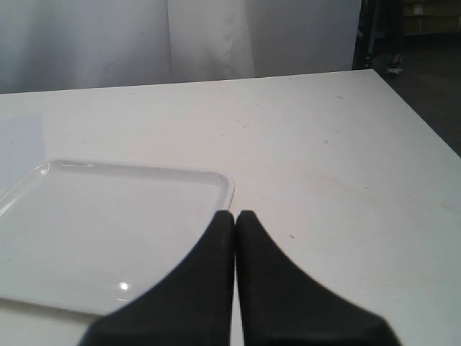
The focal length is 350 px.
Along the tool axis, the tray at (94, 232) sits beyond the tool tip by 9 inches.
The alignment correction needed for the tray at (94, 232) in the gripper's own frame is 5 inches left and 5 inches down.
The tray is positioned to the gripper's left.
